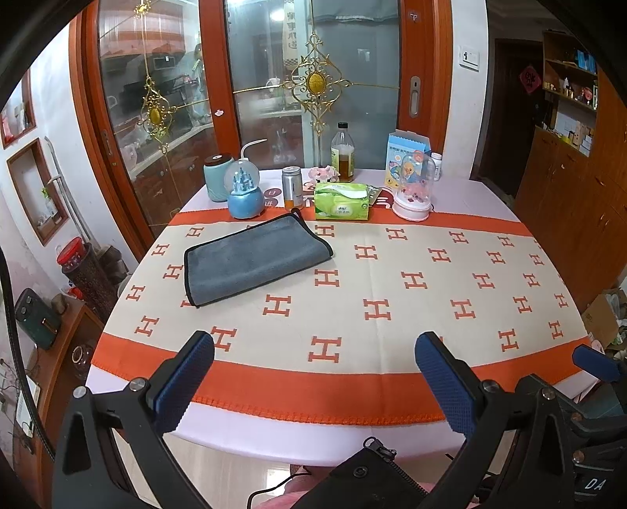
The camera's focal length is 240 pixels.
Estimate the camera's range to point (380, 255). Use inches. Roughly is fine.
20 inches
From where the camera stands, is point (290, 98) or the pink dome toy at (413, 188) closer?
the pink dome toy at (413, 188)
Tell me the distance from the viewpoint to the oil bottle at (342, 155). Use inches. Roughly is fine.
27 inches
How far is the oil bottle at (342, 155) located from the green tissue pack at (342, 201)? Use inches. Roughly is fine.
9 inches
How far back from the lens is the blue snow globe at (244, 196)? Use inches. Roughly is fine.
23 inches
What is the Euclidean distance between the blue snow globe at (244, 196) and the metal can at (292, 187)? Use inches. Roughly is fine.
5 inches
